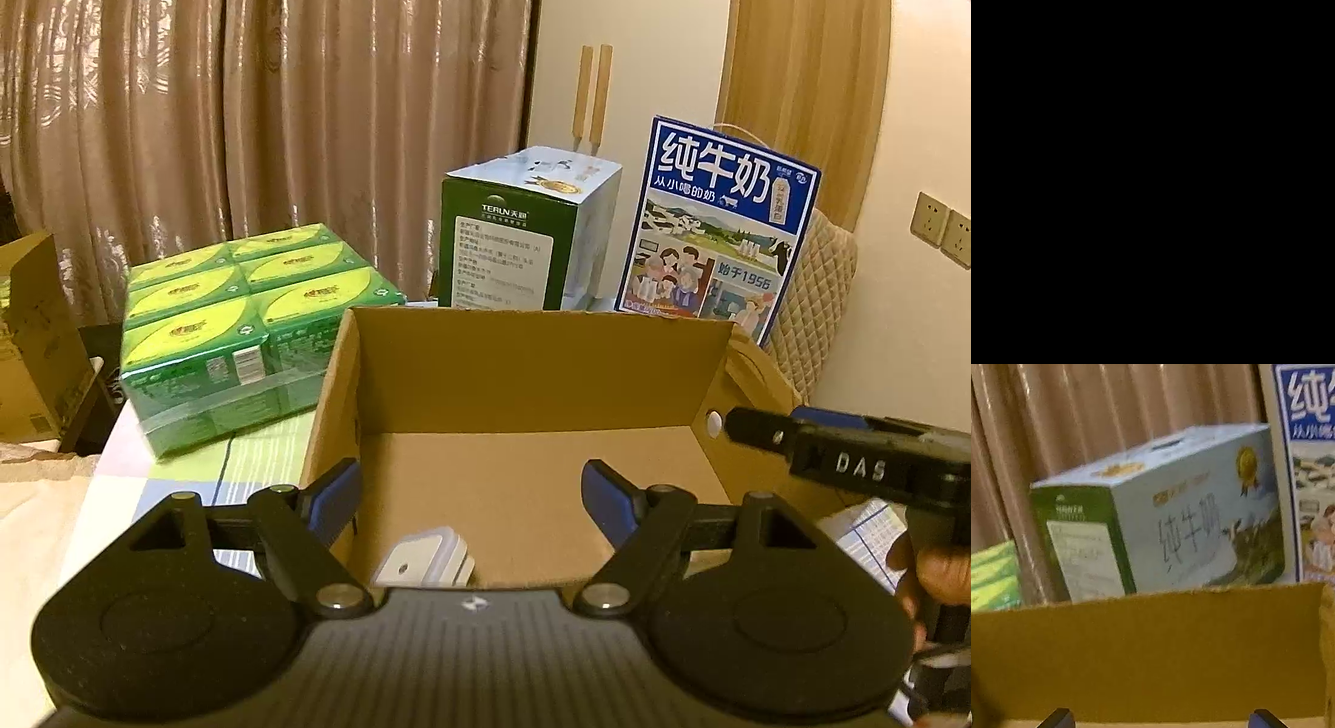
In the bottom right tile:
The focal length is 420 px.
Tell me how far into the scene the surface at (1234, 618) sits, measured from the camera. In millimetres, please. A rough figure will do.
289
Please report the distance between the lens and the surface at (1271, 615). In millimetres, please. A rough figure will do.
282
Is distance camera to the surface at (1180, 666) smaller than 500 mm?
yep
